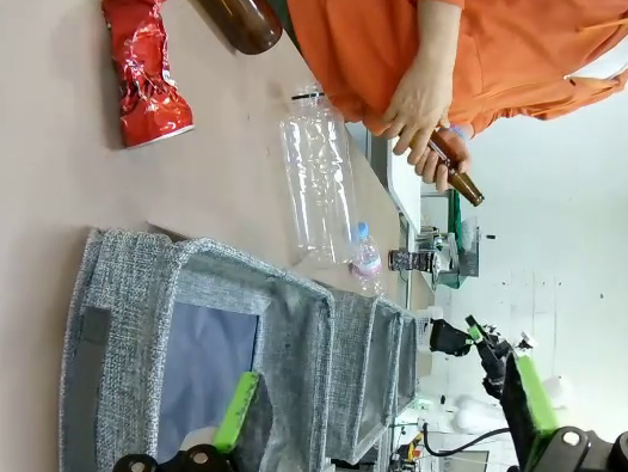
[INFO] nearer to lens (the point at (118, 8) / the point at (625, 386)): The point at (118, 8).
[INFO] farther from viewpoint the point at (56, 458) vs the point at (585, 263): The point at (585, 263).
[INFO] camera-to-point at (60, 357) distance: 23 cm.
[INFO] 3D dist the point at (574, 231) to the point at (60, 357): 373 cm.
[INFO] range to the point at (574, 231): 315 cm.
